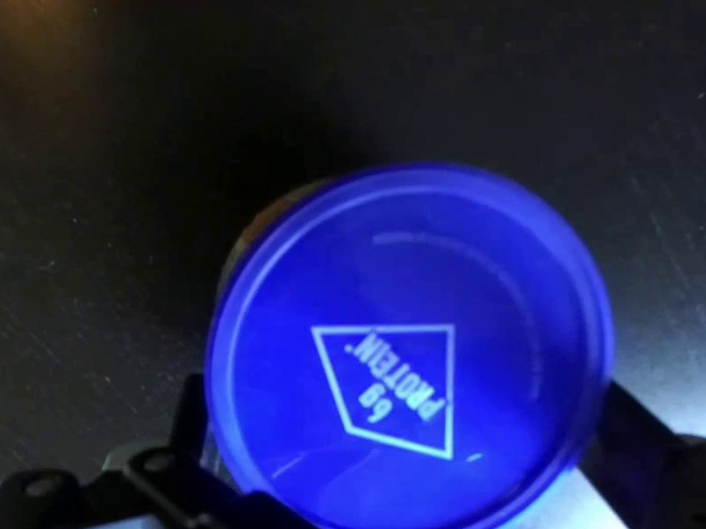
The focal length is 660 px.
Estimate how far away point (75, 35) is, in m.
0.181
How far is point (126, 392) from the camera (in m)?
0.204
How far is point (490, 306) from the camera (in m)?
0.139
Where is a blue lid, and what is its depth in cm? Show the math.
Location: (413, 335)
Edges: (207, 364), (612, 343)
Apparent size = sqrt((612 - 207)^2 + (364 - 343)^2) = 406 px
Physical size: about 8.6 cm
Distance = focal length * physical size / apparent size = 660 * 8.6 / 406 = 14.0 cm
